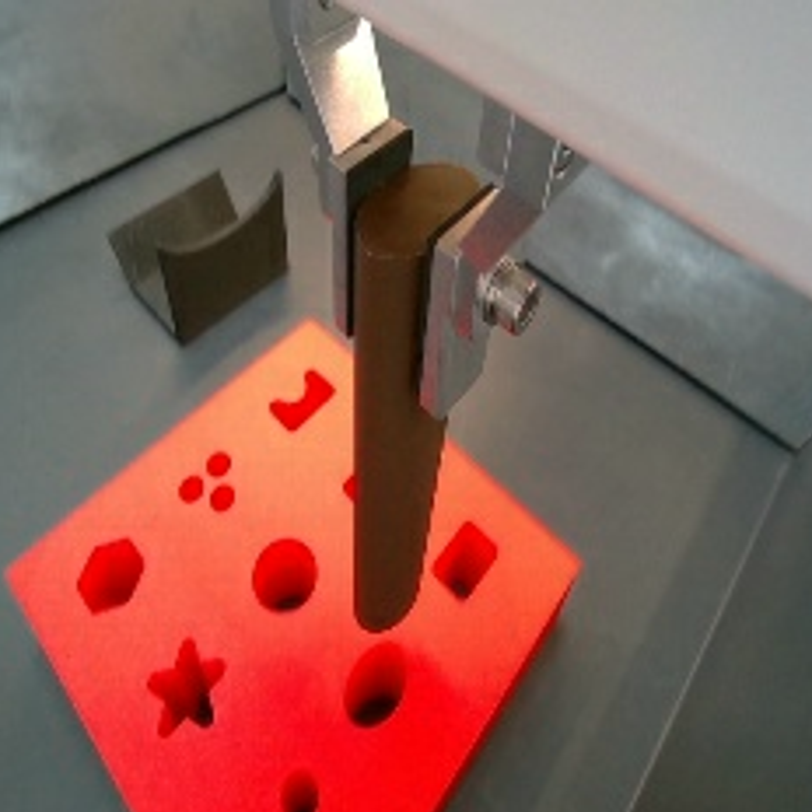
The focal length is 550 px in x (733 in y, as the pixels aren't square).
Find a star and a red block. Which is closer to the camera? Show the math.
Star: at (183, 687), depth ≈ 28.2 cm
Red block: at (257, 740), depth ≈ 25.5 cm
Depths: 25.5 < 28.2
Closer: red block
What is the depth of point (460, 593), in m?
0.345
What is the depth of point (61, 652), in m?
0.273
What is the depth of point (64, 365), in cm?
44.3
